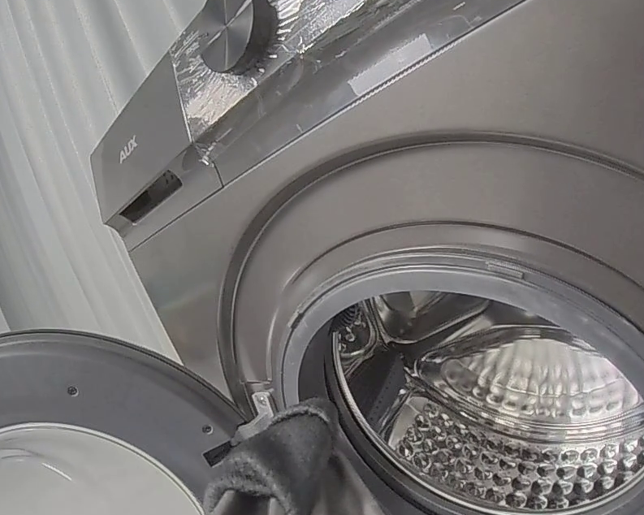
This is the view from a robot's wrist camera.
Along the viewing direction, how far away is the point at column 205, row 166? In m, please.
It's roughly 0.313 metres from the lens.
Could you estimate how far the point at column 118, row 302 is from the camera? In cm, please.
That's 163.9 centimetres.
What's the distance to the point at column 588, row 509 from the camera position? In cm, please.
Depth: 31.7 centimetres.
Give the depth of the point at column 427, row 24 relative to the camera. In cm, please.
Around 18.5 centimetres.
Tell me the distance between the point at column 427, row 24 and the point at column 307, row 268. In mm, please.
My estimate is 187 millimetres.
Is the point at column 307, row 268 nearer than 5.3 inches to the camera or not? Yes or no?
No.
